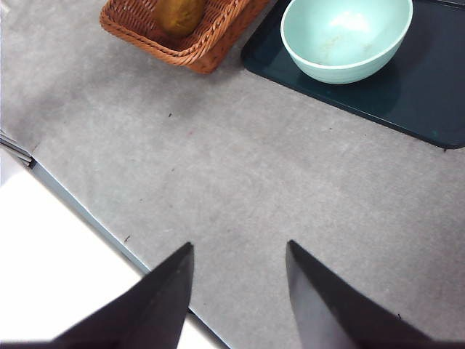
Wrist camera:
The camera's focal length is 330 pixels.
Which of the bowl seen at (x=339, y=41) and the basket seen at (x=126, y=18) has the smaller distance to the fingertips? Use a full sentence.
Of the bowl and the basket, the one the claw is nearest to is the bowl.

